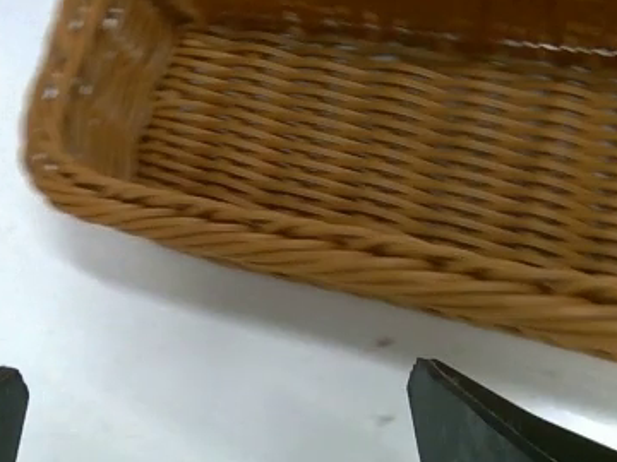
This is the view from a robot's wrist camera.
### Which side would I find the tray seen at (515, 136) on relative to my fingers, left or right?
right

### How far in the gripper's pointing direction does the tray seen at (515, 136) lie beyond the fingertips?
about 10.8 centimetres

